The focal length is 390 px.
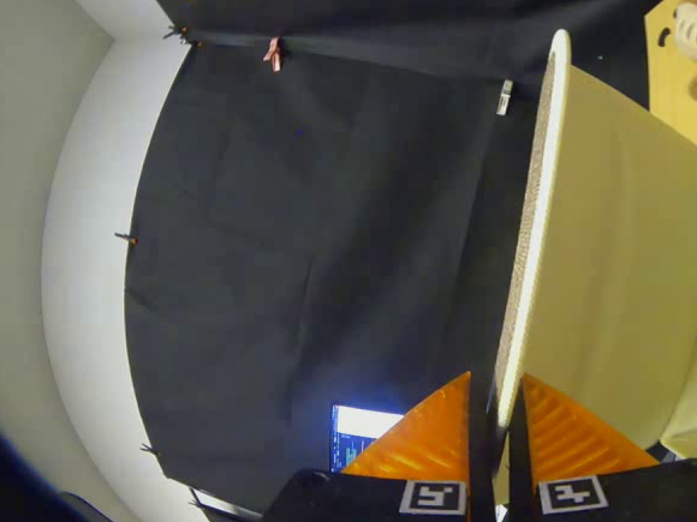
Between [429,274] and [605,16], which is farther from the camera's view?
[429,274]

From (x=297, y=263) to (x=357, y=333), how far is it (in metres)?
0.264

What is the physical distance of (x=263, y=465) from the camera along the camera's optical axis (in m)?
1.123

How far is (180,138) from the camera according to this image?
1.182 meters

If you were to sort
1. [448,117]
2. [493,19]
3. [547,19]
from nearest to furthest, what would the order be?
[547,19] < [493,19] < [448,117]

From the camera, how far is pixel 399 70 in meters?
1.004

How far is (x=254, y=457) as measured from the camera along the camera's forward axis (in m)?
1.127

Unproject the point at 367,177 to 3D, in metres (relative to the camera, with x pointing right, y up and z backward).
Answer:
(0.044, 0.254, -1.037)

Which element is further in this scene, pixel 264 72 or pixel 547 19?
pixel 264 72

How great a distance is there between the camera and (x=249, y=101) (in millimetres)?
1130

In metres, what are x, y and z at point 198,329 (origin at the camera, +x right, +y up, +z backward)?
(-0.476, -0.242, -1.142)

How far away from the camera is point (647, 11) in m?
0.495

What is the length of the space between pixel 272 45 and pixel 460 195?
2.726 feet

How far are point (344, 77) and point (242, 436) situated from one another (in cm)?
128.5

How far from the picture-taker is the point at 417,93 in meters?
0.995

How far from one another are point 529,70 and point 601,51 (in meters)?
0.208

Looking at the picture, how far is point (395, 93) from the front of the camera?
101.1 centimetres

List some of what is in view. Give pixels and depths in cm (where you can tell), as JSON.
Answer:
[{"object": "storage box lid", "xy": [612, 247]}, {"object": "lit screen", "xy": [359, 427], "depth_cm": 99.7}]
